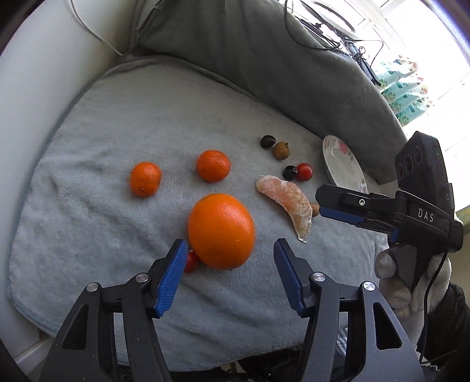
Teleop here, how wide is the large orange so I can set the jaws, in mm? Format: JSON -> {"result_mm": 63}
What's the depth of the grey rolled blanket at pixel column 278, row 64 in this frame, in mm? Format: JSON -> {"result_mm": 245}
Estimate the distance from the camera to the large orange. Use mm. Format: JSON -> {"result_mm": 149}
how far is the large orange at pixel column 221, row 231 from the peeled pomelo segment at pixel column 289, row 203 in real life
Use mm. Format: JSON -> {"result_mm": 131}
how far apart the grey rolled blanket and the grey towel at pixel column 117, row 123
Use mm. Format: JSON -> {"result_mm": 271}
